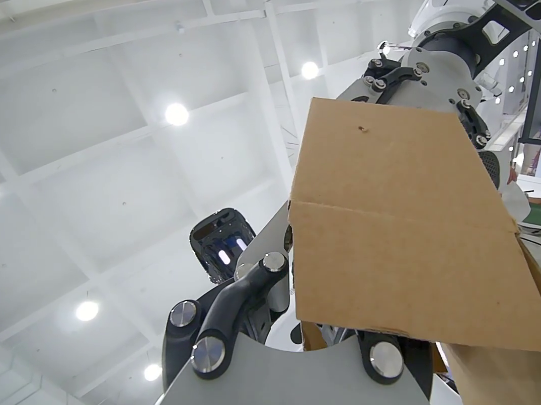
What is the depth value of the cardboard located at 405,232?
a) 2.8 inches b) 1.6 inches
a)

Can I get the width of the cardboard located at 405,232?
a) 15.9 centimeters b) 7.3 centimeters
b)

